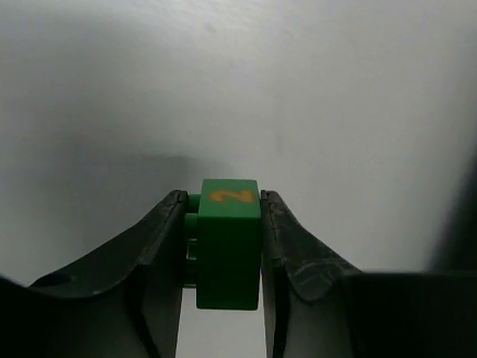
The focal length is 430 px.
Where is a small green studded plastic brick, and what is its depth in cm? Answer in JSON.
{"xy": [229, 227], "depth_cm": 11.7}
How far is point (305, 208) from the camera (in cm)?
22.6
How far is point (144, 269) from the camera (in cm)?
8.0
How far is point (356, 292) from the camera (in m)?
0.034
